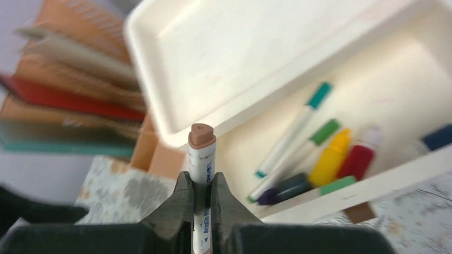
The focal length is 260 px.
How wide must the gripper open to fit around the brown cap seen at (x=201, y=136)? A rough figure will do.
11 mm
